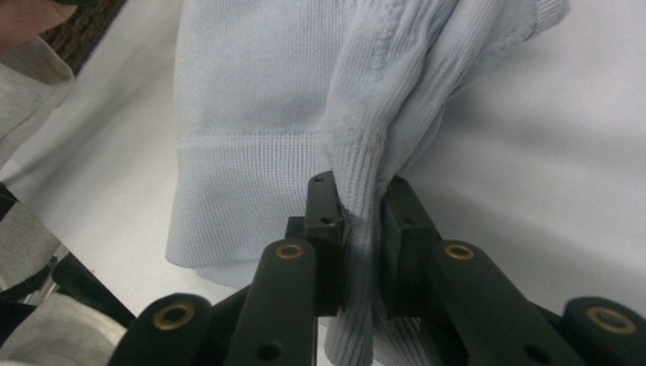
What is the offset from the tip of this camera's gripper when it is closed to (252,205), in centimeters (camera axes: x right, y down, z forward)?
(-3.5, 0.2, 1.3)

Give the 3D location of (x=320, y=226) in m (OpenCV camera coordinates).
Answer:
(0.000, 0.010, 0.076)

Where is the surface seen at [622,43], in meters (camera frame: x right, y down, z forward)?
(0.128, -0.059, 0.141)

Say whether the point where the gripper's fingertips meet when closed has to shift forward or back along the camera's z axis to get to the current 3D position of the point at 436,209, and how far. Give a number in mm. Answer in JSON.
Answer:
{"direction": "forward", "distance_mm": 37}

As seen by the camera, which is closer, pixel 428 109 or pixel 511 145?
pixel 428 109

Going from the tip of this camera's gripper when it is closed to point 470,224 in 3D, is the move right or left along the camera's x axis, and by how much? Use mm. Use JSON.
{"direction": "right", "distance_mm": 54}

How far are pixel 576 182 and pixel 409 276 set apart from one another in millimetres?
100

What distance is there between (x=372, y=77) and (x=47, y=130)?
346 mm

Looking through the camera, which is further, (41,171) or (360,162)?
(41,171)

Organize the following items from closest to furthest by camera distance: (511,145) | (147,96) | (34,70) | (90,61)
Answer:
(511,145), (34,70), (147,96), (90,61)

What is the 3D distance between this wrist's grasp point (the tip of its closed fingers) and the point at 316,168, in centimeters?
1.6

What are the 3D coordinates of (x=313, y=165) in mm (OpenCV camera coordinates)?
(-3, -6, 115)

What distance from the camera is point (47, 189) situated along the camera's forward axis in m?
0.276

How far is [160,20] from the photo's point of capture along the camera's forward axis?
29.1 centimetres

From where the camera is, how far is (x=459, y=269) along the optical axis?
0.210 ft

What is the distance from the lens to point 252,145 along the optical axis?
4.80 inches

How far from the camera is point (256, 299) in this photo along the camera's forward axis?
5.7 cm

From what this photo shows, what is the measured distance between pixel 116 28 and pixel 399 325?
1.208ft

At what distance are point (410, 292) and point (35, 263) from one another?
5.327 ft

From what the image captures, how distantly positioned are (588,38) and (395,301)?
0.502 ft

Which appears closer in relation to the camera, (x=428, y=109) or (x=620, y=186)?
(x=428, y=109)

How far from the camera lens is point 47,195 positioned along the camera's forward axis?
273mm

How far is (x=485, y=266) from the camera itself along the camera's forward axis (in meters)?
0.064

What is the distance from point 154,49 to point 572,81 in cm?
29.5

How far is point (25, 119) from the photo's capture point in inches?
8.30

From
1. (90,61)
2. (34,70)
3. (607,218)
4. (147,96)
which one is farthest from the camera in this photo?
(90,61)

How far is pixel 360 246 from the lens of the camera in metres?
0.086
